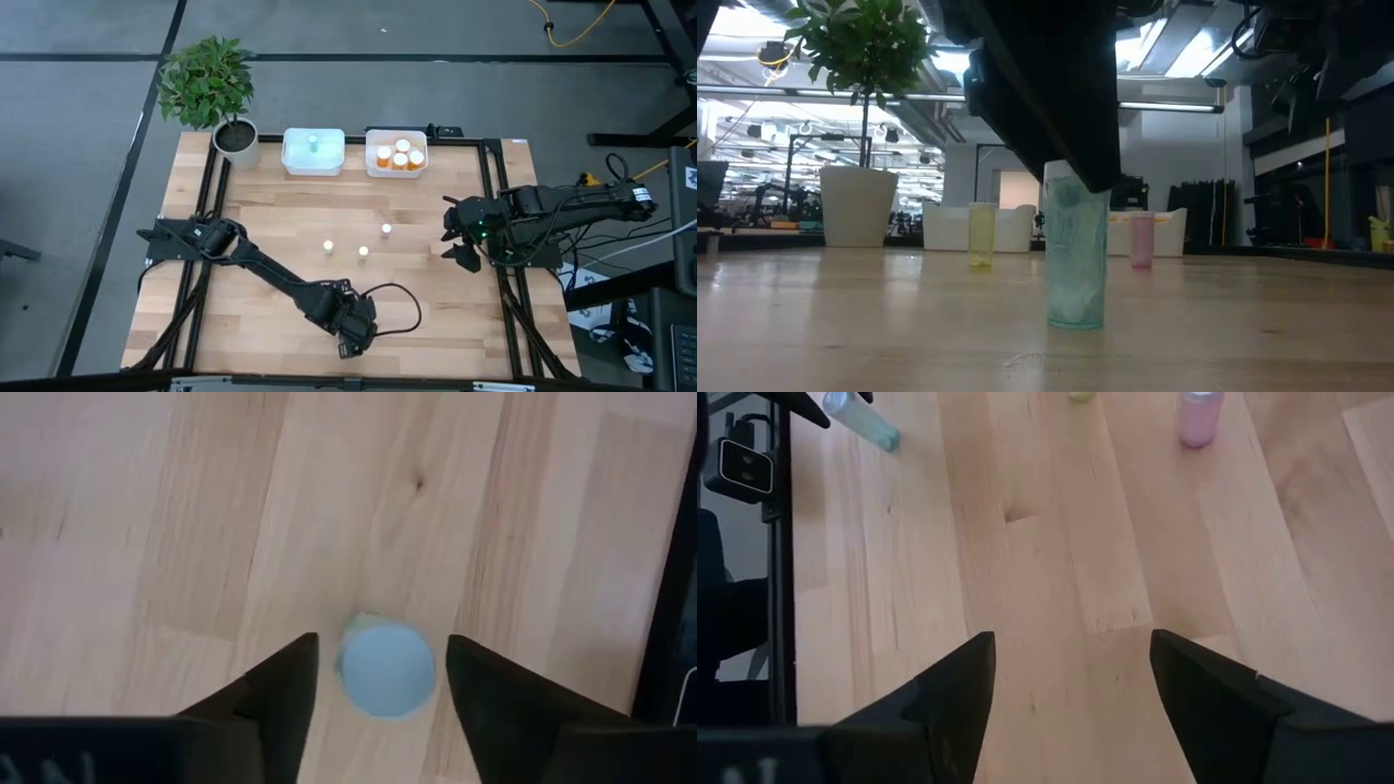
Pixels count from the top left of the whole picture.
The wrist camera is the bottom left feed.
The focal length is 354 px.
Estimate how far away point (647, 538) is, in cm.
16.6
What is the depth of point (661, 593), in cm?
16.7
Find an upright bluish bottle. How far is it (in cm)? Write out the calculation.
Pixel: (383, 665)
Opposite edges: (338, 655), (433, 680)
Size in the image = √((433 - 338)² + (680 - 655)²) = 98 px
Actual size ≈ 2.8 cm
Depth = focal length · actual size / size in the image = 354 · 2.8 / 98 = 10.1 cm
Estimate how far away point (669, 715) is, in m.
0.155
